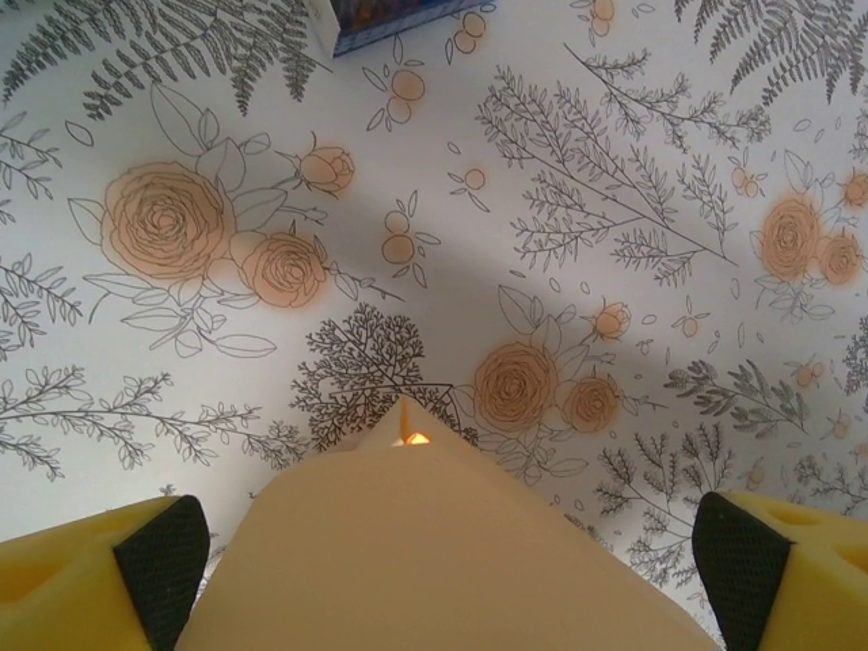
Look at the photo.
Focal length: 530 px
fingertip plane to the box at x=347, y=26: 11.9 centimetres.
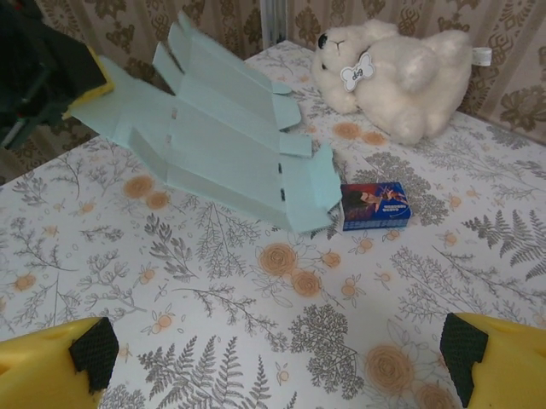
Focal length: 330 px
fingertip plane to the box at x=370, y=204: 26.2 centimetres.
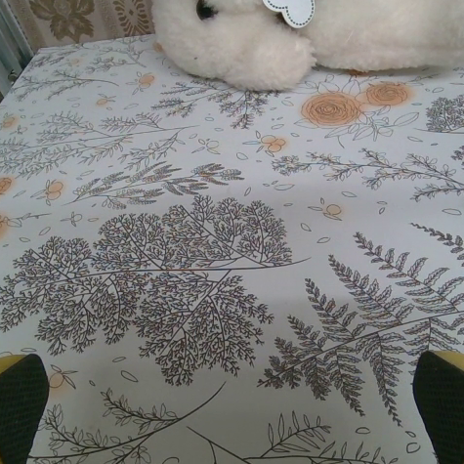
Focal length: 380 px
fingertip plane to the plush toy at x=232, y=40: 21.7 centimetres.
